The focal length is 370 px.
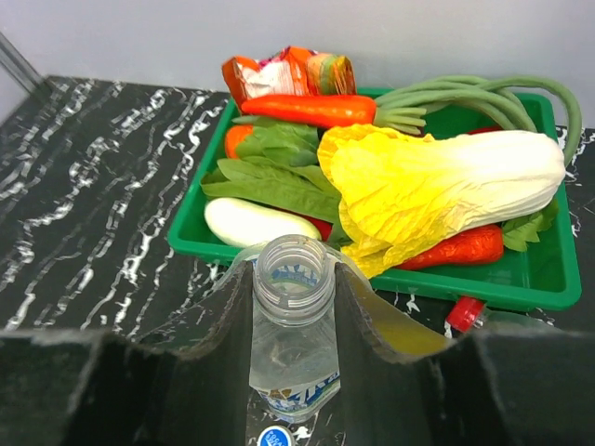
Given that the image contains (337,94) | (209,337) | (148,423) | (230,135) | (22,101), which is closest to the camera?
(148,423)

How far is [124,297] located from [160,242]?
7.5cm

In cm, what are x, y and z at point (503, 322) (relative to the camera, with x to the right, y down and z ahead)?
(16.4, 7.8, 29.2)

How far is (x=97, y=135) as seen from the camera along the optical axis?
1.871 feet

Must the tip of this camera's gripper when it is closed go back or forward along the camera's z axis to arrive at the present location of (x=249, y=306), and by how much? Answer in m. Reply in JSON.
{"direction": "back", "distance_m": 0.027}

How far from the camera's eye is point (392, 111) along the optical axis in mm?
377

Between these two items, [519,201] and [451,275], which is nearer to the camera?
[519,201]

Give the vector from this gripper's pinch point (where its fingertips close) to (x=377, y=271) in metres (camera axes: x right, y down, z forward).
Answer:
(0.063, 0.016, 0.141)

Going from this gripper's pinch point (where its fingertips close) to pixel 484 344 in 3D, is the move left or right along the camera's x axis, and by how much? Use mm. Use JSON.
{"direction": "right", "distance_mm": 19}

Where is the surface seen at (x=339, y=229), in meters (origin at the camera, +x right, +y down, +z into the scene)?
(0.040, 0.002, 0.374)

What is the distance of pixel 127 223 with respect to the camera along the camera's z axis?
0.47 meters

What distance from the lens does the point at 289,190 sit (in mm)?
377

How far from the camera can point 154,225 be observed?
1.508 ft

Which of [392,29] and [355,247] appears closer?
[355,247]

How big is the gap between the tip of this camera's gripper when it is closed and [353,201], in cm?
11.9

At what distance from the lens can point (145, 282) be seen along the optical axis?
16.50 inches

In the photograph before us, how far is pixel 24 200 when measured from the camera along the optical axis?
518mm

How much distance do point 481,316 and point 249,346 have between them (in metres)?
0.25

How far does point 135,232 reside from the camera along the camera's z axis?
0.46m

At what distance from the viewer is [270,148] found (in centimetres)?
39.4

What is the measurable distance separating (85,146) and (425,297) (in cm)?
53.5

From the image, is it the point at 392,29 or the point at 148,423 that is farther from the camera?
the point at 392,29

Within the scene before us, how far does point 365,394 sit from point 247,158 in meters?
0.34

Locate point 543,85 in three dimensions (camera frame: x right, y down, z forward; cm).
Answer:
(23.9, -14.0, 35.6)

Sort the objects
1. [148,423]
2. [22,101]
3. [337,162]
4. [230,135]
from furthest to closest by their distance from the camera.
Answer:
[22,101]
[230,135]
[337,162]
[148,423]

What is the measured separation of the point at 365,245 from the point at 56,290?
375mm

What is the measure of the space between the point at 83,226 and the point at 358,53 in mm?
420
